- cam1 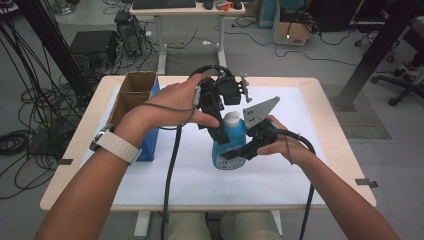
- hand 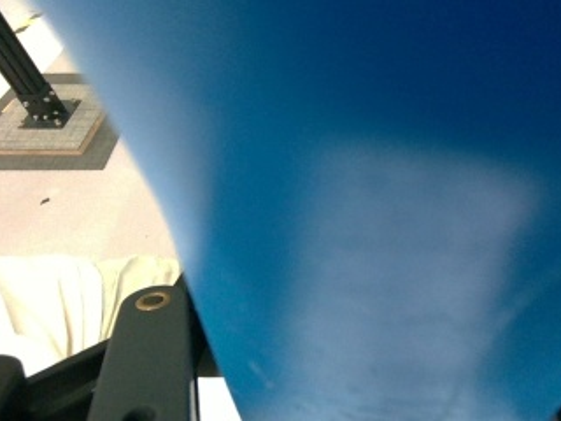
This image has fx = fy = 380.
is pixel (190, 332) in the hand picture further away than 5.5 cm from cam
Yes.
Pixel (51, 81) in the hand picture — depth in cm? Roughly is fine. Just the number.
176
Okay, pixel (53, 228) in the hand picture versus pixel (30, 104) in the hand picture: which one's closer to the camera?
pixel (53, 228) in the hand picture
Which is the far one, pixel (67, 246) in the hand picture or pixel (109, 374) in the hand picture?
pixel (67, 246) in the hand picture
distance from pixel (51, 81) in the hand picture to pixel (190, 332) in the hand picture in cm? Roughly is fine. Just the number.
204
